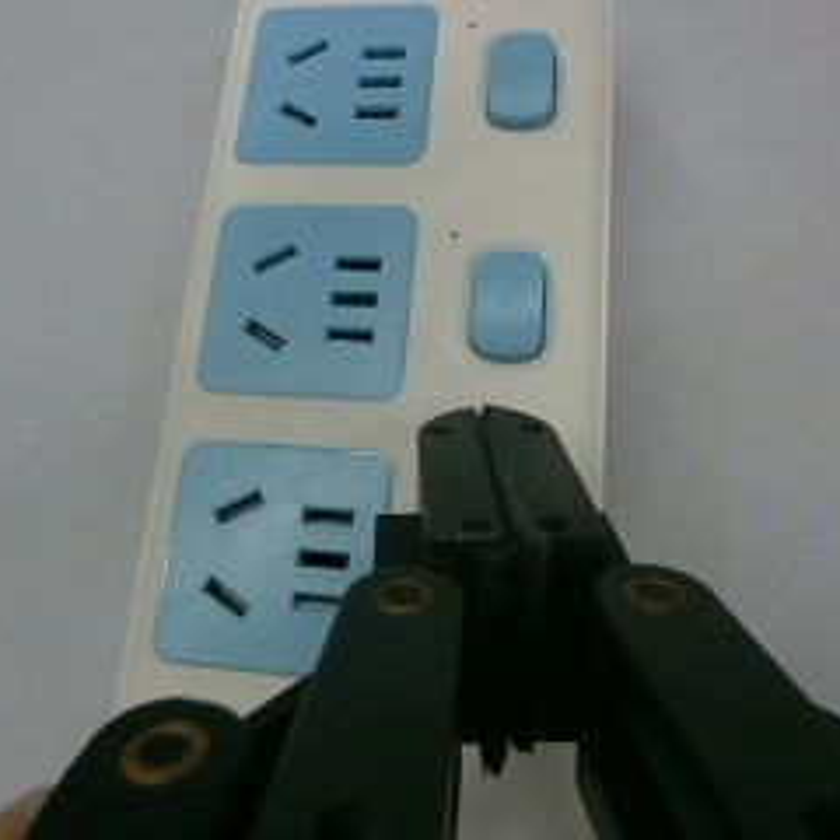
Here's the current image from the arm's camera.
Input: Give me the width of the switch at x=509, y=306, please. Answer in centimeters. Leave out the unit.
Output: 1.1
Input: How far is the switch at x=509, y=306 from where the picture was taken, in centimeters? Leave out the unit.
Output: 12.1
